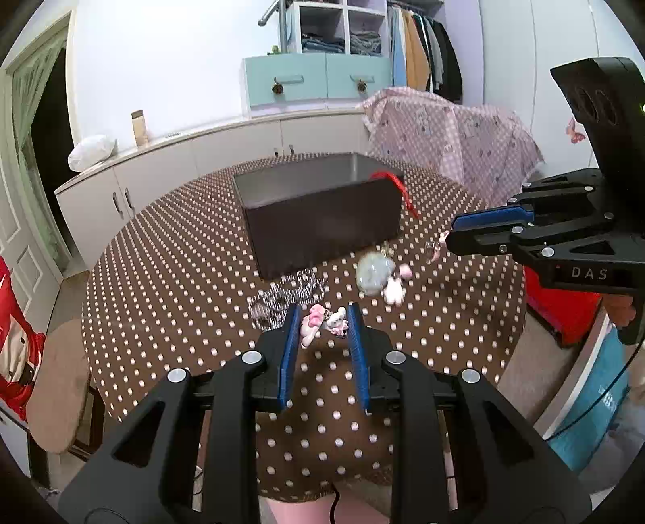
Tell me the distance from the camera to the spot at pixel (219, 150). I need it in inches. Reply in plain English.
The camera is 34.7 in from the spot at pixel (219, 150).

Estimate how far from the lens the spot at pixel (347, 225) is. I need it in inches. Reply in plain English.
About 8.1 in.

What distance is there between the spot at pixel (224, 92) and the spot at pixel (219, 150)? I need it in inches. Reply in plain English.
My estimate is 21.4 in.

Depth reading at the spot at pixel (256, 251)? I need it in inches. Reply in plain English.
It's 7.1 in away.

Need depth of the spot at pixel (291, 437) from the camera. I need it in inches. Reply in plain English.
I'd say 3.9 in.

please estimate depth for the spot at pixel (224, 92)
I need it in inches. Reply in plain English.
43.5 in or so.

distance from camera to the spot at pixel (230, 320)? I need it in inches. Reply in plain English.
It's about 6.5 in away.

